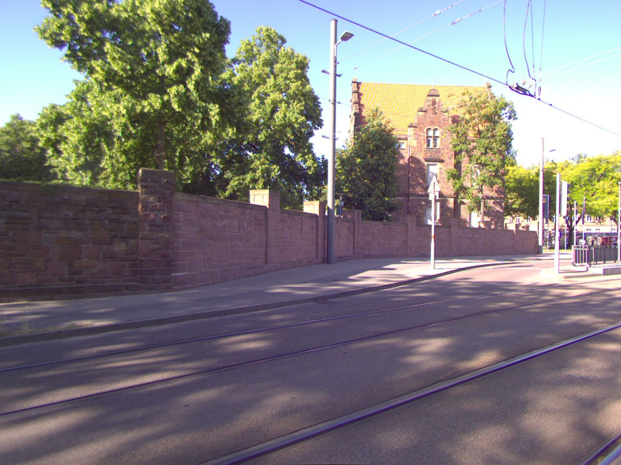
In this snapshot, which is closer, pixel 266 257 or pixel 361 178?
pixel 266 257

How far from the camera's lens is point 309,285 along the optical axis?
10243 mm

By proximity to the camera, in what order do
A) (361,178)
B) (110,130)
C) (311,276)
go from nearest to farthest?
(311,276)
(110,130)
(361,178)

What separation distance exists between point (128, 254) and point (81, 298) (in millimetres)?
1274

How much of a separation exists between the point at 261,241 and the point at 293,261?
2272mm

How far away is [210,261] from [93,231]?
2.96 m

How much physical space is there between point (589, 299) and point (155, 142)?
17487mm

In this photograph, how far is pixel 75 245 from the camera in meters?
8.46

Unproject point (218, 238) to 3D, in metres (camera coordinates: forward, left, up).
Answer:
(10.95, 2.57, -0.17)

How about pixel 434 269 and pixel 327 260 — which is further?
pixel 327 260

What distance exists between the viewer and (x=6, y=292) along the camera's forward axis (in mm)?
7832

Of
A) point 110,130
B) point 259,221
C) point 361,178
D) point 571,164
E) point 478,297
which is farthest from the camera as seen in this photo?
point 571,164

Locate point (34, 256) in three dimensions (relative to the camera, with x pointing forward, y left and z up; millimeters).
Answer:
(8129, 5586, -470)

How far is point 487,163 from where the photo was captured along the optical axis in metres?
35.9

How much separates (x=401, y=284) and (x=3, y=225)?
974cm

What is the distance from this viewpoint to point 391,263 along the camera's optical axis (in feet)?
56.4

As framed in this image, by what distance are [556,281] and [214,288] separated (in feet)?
37.3

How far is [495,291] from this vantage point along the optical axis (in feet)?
33.9

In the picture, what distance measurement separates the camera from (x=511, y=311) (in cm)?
746

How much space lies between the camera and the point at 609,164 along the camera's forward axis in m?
47.3

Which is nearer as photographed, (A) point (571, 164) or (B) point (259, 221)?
(B) point (259, 221)

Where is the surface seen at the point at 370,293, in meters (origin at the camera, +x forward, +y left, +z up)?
(9.82, -1.57, -1.52)

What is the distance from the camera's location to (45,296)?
26.6 ft
